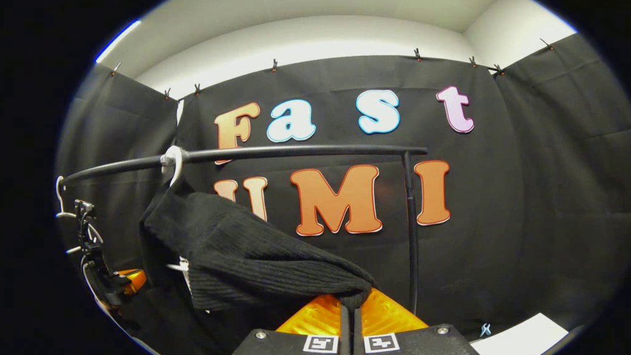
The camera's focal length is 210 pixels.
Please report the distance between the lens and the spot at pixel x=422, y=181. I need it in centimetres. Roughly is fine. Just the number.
81
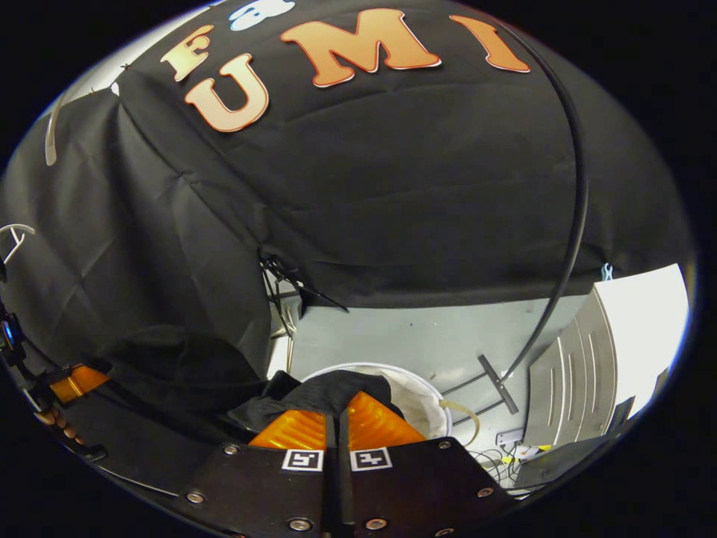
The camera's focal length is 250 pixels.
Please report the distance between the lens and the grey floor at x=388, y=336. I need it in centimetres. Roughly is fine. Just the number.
110
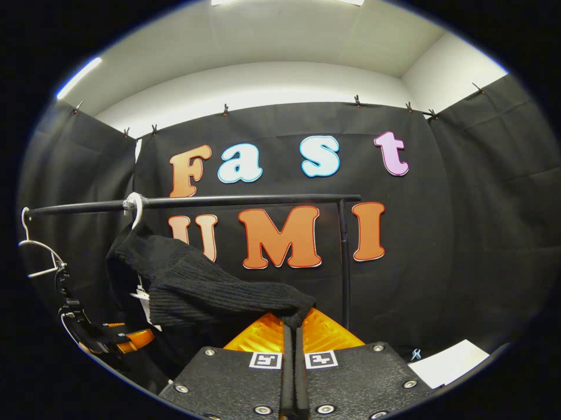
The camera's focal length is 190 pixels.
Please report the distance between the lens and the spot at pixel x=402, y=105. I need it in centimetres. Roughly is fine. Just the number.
94
